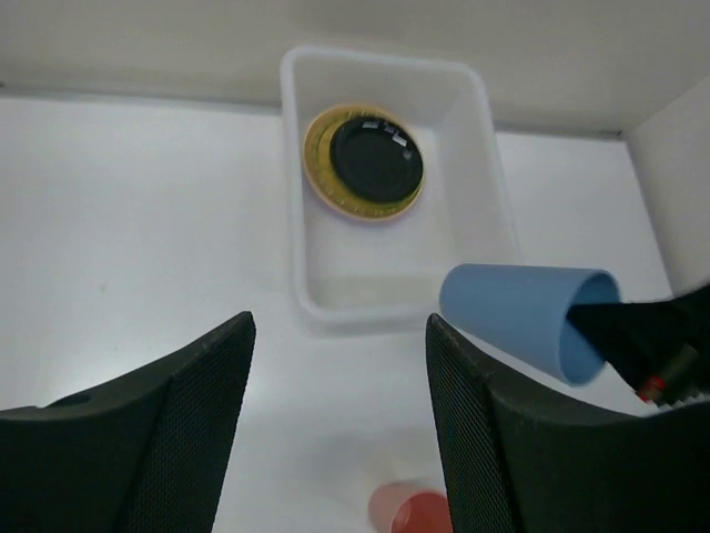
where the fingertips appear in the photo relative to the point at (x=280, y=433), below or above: above
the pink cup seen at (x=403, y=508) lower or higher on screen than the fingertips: lower
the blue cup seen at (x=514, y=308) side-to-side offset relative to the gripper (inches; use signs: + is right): +5
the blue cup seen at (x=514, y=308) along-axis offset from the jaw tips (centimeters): 11
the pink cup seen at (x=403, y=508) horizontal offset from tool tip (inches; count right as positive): +2
